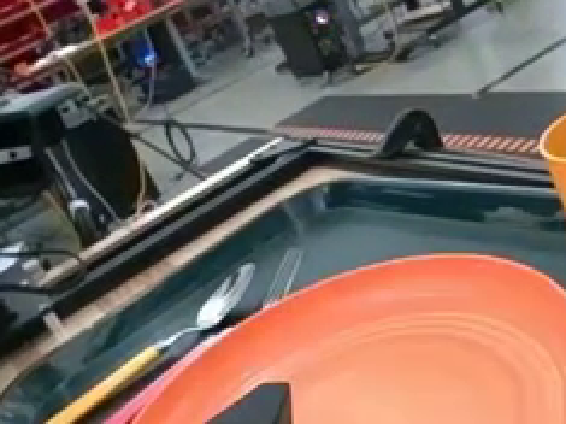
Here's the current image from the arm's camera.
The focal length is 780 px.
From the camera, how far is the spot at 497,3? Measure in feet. Relative to the camera, the spot at 497,3 sits at a depth of 17.2 feet.
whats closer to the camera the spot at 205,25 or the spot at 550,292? Looking at the spot at 205,25 and the spot at 550,292, the camera sits closer to the spot at 550,292.
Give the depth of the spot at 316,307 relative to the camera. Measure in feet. The spot at 316,307 sits 1.6 feet from the camera.
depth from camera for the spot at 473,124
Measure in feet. Measured from the camera, the spot at 473,124 is 11.5 feet away.
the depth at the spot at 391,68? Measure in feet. The spot at 391,68 has a depth from the camera of 16.2 feet.
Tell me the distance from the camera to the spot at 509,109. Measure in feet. From where the picture was taken, the spot at 509,109 is about 11.4 feet away.
